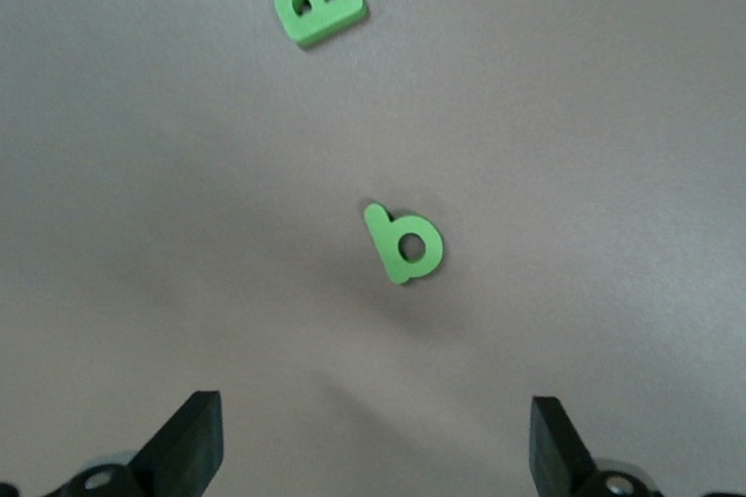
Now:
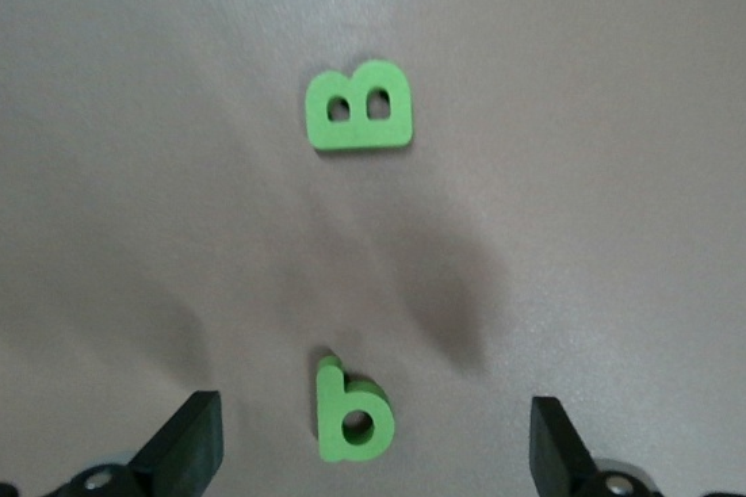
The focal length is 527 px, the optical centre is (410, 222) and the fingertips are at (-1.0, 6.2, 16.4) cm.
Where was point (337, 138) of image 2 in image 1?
[309, 27]
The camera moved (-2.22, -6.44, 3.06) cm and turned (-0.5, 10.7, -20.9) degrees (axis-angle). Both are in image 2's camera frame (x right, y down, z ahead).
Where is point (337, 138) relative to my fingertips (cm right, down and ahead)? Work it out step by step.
In image 1: (309, 27)
Lens distortion: small
Without the rotation = (309, 27) rotated by (0.5, -10.7, 20.9) degrees = (287, -29)
Shift in y = -29 - 138 = -167 px
Pixels from centre = -29 - 222 = -251 px
Depth = (focal length * move down - pixels from centre * move ahead) / shift = (527 * (-6.44) - (-251) * 3.06) / (-167) = (-3393.88 - (-768.06)) / (-167) = -2625.82 / (-167) = 15.7 cm
Right of the camera = (x - centre x) * depth / focal length = (337 - 410) * 15.7 / 527 = -2.2 cm
Down from the camera = (y - centre y) * depth / focal length = (138 - 222) * 15.7 / 527 = -2.5 cm
From the fingertips = (right, down, depth) - fingertips = (-2.2, -2.5, 15.7) - (-1.0, 6.2, 16.4) = (-1.2, -8.7, -0.7) cm
If I closed now, would that point be between the fingertips? no
